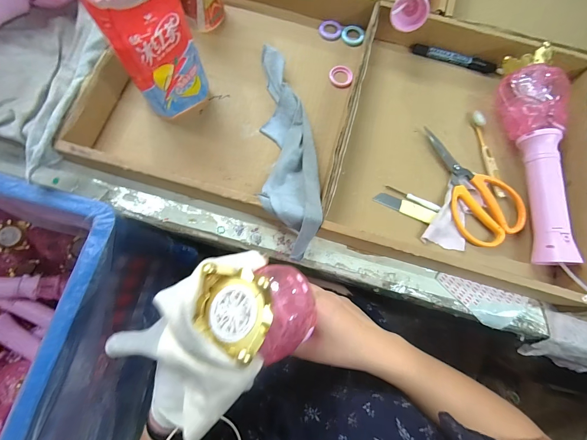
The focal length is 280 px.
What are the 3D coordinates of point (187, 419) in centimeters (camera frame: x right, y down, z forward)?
(-7.1, 13.4, 19.1)

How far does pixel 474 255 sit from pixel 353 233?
7.28 inches

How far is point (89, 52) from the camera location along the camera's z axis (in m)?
0.391

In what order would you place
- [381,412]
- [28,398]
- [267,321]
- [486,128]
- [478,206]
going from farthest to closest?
1. [486,128]
2. [478,206]
3. [28,398]
4. [381,412]
5. [267,321]

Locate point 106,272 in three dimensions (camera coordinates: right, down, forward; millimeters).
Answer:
(-238, 67, 362)

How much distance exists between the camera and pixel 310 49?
468 millimetres

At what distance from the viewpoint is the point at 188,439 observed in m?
0.190

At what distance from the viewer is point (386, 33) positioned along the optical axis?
48.0 centimetres

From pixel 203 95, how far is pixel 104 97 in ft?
0.445

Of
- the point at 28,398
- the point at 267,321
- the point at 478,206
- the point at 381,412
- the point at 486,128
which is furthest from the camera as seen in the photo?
the point at 486,128

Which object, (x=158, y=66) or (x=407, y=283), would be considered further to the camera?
(x=407, y=283)

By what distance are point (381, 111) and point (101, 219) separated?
425 mm

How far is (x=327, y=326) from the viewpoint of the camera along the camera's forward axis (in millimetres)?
303

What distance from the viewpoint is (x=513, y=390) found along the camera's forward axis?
0.734 metres

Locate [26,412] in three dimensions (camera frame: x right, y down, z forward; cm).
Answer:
(-29.4, 21.2, 31.2)

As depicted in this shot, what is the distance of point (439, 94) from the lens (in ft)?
1.506

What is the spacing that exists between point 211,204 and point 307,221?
0.489 feet

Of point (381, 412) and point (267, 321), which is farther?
point (381, 412)

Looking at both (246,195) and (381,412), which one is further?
(246,195)

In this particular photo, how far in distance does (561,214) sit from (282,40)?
47.6 centimetres

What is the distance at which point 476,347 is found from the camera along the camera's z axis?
34.30 inches

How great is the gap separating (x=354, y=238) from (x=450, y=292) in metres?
0.163

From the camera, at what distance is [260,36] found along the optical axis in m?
0.469
